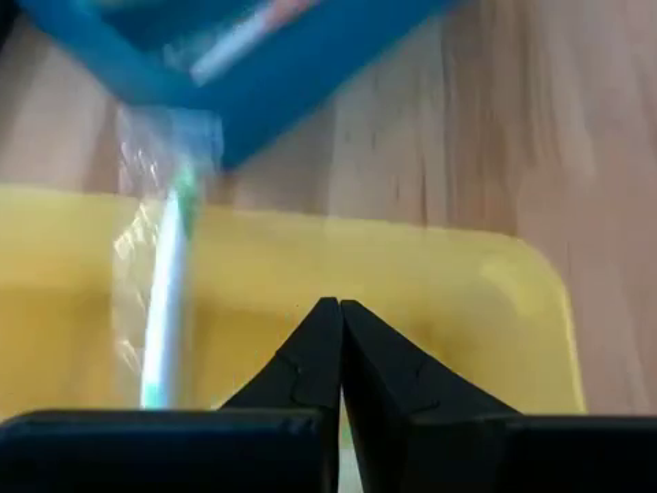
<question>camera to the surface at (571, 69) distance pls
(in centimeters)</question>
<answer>Its depth is about 26.7 cm.</answer>
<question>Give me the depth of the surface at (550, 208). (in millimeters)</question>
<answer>Approximately 222 mm.</answer>
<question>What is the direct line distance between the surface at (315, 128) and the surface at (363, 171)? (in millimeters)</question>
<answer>I'd say 36 mm.</answer>
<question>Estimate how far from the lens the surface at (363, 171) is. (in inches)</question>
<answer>Maybe 8.8 in.</answer>
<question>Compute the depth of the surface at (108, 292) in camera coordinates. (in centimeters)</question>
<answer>Approximately 18.1 cm.</answer>
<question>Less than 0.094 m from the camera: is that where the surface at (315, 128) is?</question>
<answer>Nope</answer>
